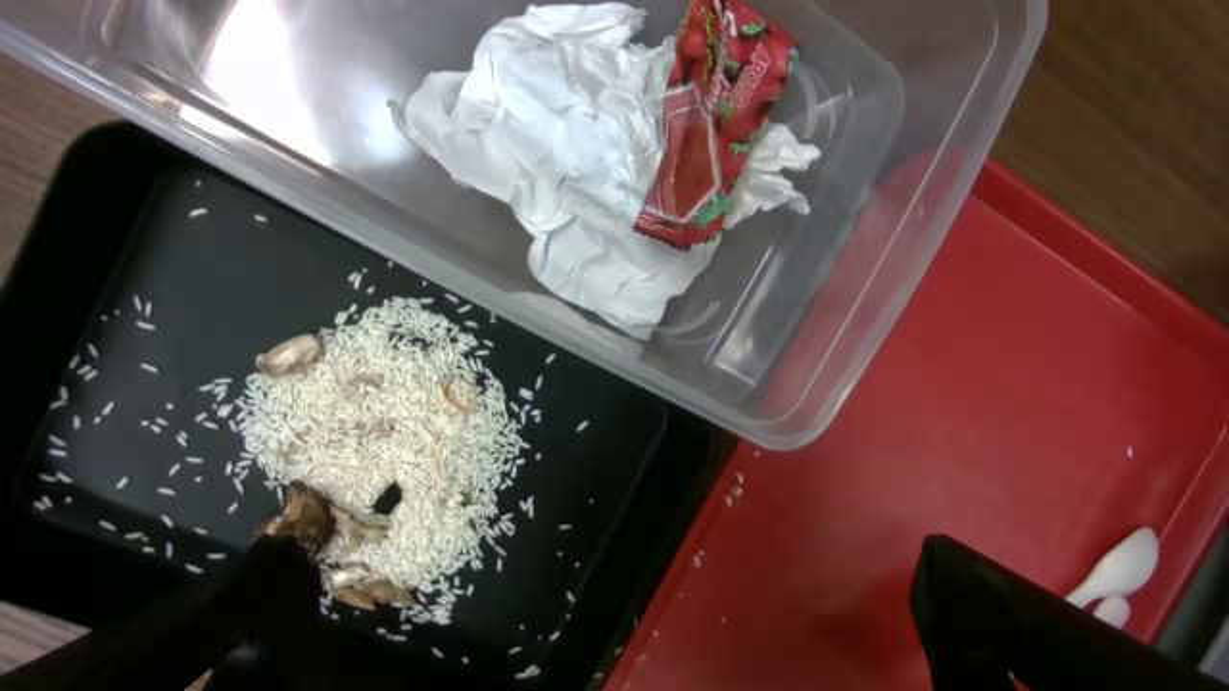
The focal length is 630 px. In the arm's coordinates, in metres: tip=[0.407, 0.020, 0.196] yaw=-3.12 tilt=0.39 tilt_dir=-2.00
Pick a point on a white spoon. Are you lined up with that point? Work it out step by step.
White spoon: at (1120, 574)
Going straight down, the gripper lands at: (536, 374)
Error right in the picture ≈ 0.341 m
Error up in the picture ≈ -0.126 m
Picture right, in the arm's axes = (cos(yaw), sin(yaw)) = (cos(-3.12), sin(-3.12)) = (-1.000, -0.022)
Picture up, in the arm's axes = (-sin(yaw), cos(yaw)) = (0.022, -1.000)
Move = error right * picture right + error up * picture up = 0.341 * (-1.000, -0.022) + (-0.126) * (0.022, -1.000) = (-0.344, 0.118) m
Goal = tip + move = (0.407, 0.020) + (-0.344, 0.118) = (0.063, 0.138) m
Length of the move = sqrt((-0.344)^2 + 0.118^2) = 0.364 m
Lined up (within 0.02 m)? 0.364 >= 0.02, so no
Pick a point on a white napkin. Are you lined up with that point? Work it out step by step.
White napkin: at (540, 131)
Going straight down, the gripper lands at: (536, 374)
Error right in the picture ≈ 0.000 m
Error up in the picture ≈ 0.106 m
Picture right, in the arm's axes = (cos(yaw), sin(yaw)) = (cos(-3.12), sin(-3.12)) = (-1.000, -0.022)
Picture up, in the arm's axes = (-sin(yaw), cos(yaw)) = (0.022, -1.000)
Move = error right * picture right + error up * picture up = 0.000 * (-1.000, -0.022) + 0.106 * (0.022, -1.000) = (0.002, -0.106) m
Goal = tip + move = (0.407, 0.020) + (0.002, -0.106) = (0.409, -0.086) m
Length of the move = sqrt(0.002^2 + (-0.106)^2) = 0.106 m
Lined up (within 0.02 m)? 0.106 >= 0.02, so no
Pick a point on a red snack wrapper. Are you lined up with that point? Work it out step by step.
Red snack wrapper: at (736, 60)
Going straight down, the gripper lands at: (536, 374)
Error right in the picture ≈ 0.085 m
Error up in the picture ≈ 0.140 m
Picture right, in the arm's axes = (cos(yaw), sin(yaw)) = (cos(-3.12), sin(-3.12)) = (-1.000, -0.022)
Picture up, in the arm's axes = (-sin(yaw), cos(yaw)) = (0.022, -1.000)
Move = error right * picture right + error up * picture up = 0.085 * (-1.000, -0.022) + 0.140 * (0.022, -1.000) = (-0.082, -0.142) m
Goal = tip + move = (0.407, 0.020) + (-0.082, -0.142) = (0.325, -0.122) m
Length of the move = sqrt((-0.082)^2 + (-0.142)^2) = 0.164 m
Lined up (within 0.02 m)? 0.164 >= 0.02, so no
